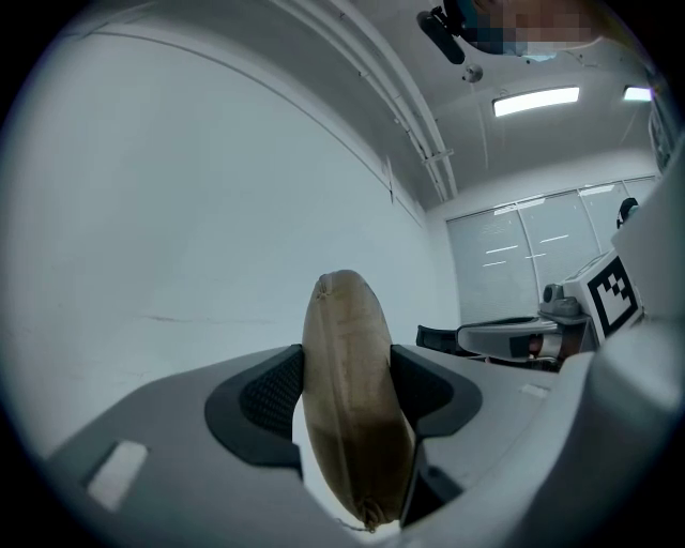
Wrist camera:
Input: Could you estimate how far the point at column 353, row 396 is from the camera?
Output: 69 mm.
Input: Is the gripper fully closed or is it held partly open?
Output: The gripper is held partly open, with something between its jaws.
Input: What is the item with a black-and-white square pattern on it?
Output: It is a white panel or box bearing a square visual marker.
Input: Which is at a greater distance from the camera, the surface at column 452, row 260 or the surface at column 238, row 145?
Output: The surface at column 452, row 260.
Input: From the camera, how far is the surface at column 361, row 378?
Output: 73 mm.
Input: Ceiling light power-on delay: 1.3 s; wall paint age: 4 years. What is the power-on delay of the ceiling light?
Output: The ceiling light's power-on delay is 1.3 s.
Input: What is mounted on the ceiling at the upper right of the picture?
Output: It is a bright rectangular light.
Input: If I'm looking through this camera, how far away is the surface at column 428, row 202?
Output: 2248 mm.
